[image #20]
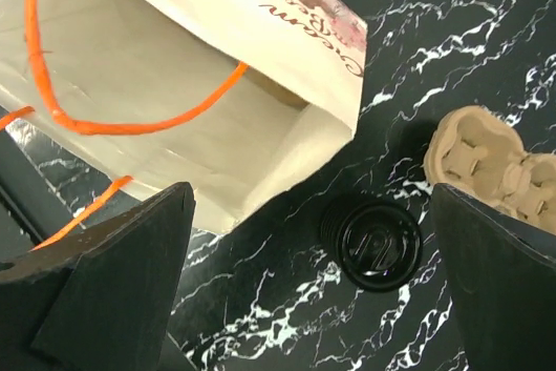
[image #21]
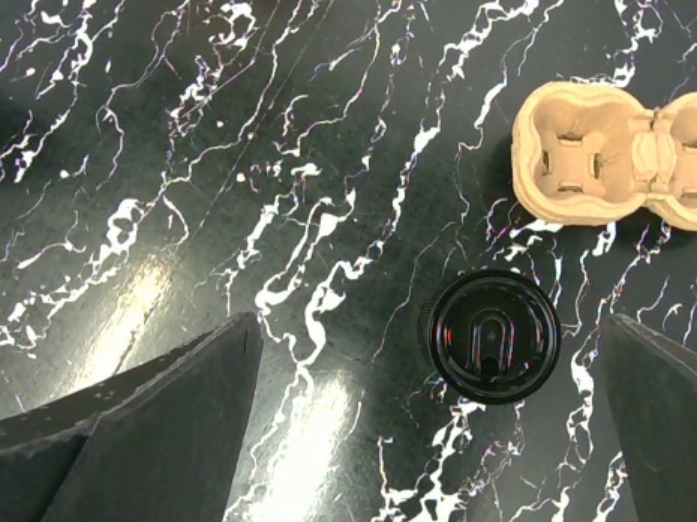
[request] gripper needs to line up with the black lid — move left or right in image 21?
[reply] right
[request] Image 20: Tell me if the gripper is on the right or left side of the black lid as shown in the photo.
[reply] left
